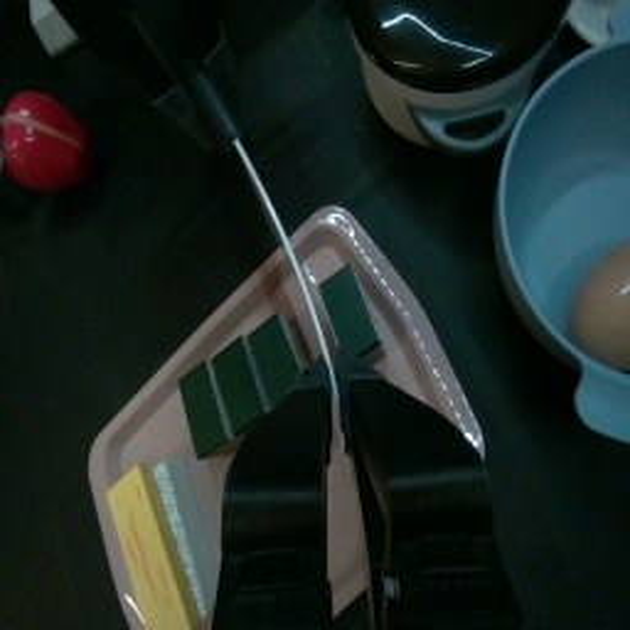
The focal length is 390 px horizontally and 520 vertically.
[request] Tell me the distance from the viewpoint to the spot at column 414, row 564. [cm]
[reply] The spot at column 414, row 564 appears at a camera distance of 7.0cm.
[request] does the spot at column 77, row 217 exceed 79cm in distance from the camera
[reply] no
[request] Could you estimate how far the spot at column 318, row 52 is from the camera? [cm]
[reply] Seen from the camera, the spot at column 318, row 52 lies at a depth of 29.3cm.
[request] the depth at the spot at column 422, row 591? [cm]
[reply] The spot at column 422, row 591 appears at a camera distance of 6.7cm.
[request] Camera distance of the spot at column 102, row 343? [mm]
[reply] The depth of the spot at column 102, row 343 is 291mm.
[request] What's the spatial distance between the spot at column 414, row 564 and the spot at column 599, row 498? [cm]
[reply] The segment joining the spot at column 414, row 564 and the spot at column 599, row 498 has a length of 18.4cm.
